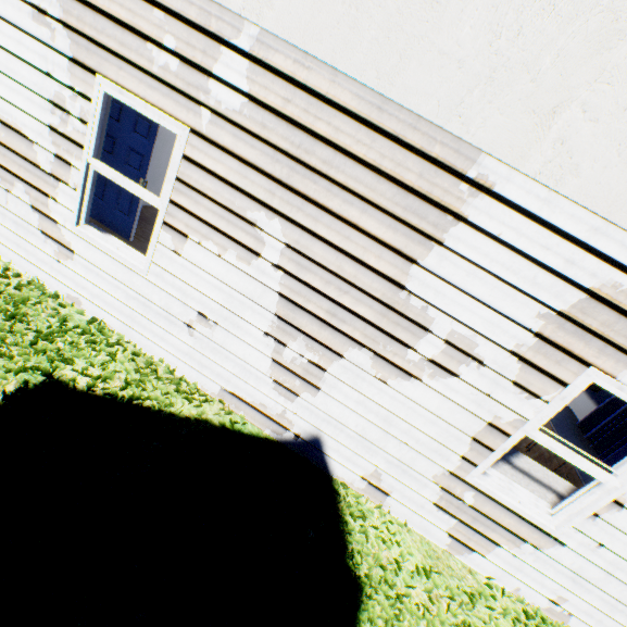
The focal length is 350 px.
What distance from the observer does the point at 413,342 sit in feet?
10.6

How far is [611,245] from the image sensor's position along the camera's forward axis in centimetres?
260

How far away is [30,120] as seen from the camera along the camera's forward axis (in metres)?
3.52

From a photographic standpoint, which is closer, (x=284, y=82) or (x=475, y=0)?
(x=475, y=0)

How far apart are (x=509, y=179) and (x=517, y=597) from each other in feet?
14.3

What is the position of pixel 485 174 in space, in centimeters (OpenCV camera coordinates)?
(128, -104, 265)

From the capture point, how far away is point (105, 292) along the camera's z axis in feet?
13.2

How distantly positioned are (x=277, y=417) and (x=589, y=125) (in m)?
3.70

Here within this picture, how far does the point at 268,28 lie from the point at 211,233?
5.61 feet

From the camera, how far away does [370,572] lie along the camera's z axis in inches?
128

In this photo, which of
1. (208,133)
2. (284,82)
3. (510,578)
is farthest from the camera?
(510,578)

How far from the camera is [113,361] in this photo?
384cm

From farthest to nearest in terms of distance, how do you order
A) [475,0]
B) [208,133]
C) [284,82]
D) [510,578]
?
[510,578] > [208,133] > [284,82] > [475,0]

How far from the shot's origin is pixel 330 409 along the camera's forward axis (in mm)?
3733

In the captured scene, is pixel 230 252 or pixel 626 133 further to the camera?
pixel 230 252

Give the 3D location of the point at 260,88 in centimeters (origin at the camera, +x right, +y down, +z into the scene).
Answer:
(-44, -184, 286)

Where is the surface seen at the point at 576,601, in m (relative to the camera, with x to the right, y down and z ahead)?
(2.78, 3.05, 3.72)

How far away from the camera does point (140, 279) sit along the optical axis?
12.6 feet

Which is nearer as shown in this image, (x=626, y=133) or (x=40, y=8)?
(x=626, y=133)

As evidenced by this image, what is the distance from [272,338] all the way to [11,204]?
11.3 feet

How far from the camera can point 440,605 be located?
3369 mm

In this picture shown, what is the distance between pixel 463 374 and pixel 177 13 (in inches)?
154

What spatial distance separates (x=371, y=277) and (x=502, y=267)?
1.05 meters
